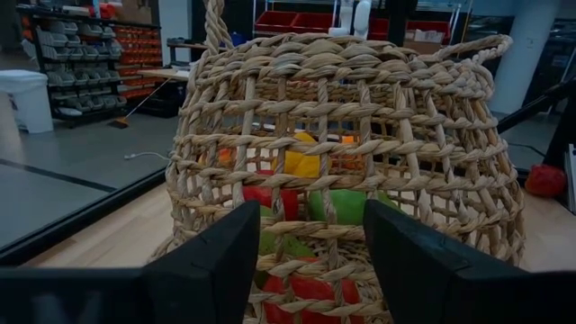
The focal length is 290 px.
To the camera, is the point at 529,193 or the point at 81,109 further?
the point at 81,109

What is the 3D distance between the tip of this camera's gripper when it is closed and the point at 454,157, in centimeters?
6.9

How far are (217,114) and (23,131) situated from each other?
4.232m

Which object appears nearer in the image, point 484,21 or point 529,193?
point 529,193

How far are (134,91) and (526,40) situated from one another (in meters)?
5.859

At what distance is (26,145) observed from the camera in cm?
286.2

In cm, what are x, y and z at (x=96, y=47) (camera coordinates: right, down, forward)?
(-254.1, -154.2, 378.4)

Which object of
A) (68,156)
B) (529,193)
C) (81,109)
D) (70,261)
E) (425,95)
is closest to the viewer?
(425,95)

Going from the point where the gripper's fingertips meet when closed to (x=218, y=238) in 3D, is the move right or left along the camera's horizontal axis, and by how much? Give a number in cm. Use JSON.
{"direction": "left", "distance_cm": 2.8}

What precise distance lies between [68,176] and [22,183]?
288 mm

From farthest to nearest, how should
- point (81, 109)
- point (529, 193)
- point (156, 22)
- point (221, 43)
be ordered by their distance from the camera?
point (156, 22) > point (81, 109) > point (529, 193) > point (221, 43)

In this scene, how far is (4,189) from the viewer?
6.879 feet

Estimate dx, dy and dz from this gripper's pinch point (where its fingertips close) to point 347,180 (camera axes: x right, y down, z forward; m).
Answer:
(0.013, -0.013, 0.006)

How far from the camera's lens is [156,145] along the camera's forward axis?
3.182 m

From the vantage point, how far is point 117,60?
4105mm

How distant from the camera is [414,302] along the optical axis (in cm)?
7.4

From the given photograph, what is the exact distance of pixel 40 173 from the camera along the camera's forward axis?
236.2cm

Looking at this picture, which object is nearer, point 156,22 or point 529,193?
point 529,193

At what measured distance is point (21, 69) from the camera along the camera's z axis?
3.236 meters

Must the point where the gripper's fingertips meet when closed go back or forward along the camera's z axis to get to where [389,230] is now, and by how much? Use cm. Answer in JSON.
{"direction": "back", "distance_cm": 2.4}

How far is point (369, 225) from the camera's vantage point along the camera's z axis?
0.101 meters

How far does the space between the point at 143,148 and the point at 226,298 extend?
3.374 m

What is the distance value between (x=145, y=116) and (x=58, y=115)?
1.052 meters

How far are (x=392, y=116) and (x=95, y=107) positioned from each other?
4.561 m

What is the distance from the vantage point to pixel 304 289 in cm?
13.5

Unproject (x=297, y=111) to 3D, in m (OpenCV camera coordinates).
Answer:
(0.003, -0.024, 0.129)

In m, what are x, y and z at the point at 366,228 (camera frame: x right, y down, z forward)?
(0.027, 0.022, 0.103)
